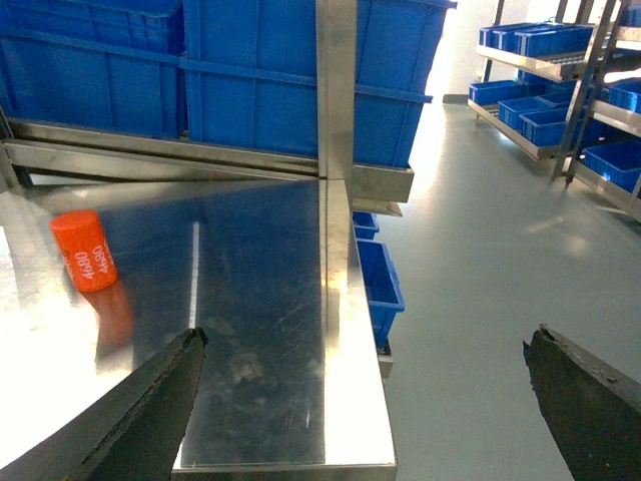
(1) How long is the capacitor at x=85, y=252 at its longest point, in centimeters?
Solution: Around 9.4 centimeters.
